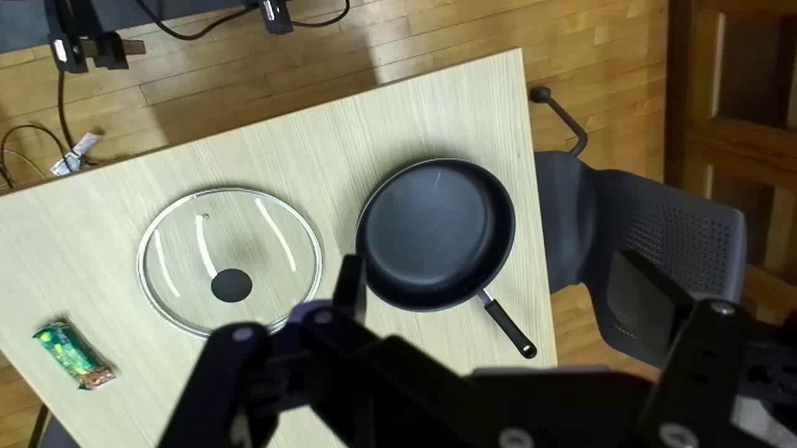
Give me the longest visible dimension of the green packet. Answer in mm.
That's around 129 mm.

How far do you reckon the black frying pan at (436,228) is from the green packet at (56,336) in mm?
I get 617 mm.

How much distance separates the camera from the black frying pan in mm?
The depth is 811 mm.

